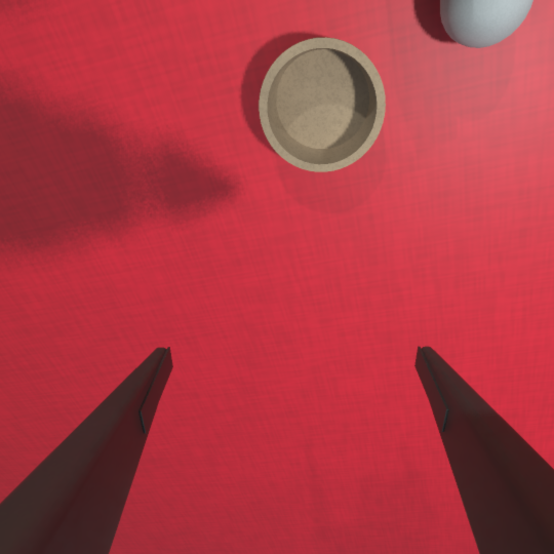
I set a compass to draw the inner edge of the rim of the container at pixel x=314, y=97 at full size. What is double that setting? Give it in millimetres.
56 mm

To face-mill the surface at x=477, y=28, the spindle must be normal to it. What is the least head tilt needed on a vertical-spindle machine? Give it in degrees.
40 degrees

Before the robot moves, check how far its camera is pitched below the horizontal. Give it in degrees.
57 degrees

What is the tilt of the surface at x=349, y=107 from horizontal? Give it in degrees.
0 degrees

